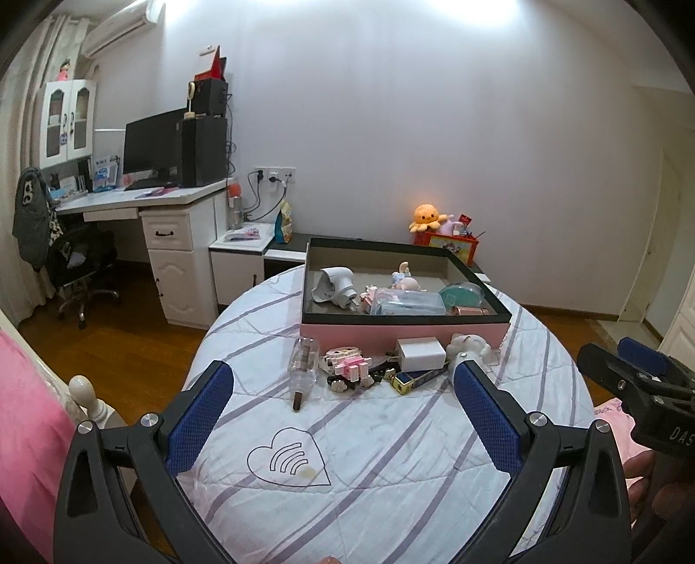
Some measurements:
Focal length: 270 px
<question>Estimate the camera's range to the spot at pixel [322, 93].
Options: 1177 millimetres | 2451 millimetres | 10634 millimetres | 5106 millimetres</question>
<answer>1177 millimetres</answer>
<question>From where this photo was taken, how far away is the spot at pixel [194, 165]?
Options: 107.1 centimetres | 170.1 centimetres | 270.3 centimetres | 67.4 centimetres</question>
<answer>107.1 centimetres</answer>
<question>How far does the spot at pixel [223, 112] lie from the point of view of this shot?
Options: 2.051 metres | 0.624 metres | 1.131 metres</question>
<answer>1.131 metres</answer>
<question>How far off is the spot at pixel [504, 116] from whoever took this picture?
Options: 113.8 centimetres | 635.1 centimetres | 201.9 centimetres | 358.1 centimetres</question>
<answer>113.8 centimetres</answer>
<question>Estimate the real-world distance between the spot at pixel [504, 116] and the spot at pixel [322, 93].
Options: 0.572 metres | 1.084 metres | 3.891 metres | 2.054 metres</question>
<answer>1.084 metres</answer>
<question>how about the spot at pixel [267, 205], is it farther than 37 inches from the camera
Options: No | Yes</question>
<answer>Yes</answer>
